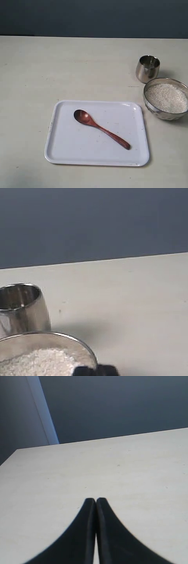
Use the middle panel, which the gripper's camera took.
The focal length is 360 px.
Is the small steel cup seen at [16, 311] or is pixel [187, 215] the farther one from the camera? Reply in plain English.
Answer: Between the small steel cup seen at [16, 311] and pixel [187, 215], the more distant from the lens is pixel [187, 215].
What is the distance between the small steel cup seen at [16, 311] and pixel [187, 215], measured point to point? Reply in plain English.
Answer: A string stretched from the small steel cup seen at [16, 311] to pixel [187, 215] would measure 65.3 centimetres.
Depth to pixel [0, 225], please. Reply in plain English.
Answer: Seen from the camera, pixel [0, 225] lies at a depth of 89.3 centimetres.
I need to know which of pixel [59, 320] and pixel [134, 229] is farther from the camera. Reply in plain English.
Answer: Of the pair pixel [59, 320] and pixel [134, 229], the one farther out is pixel [134, 229].
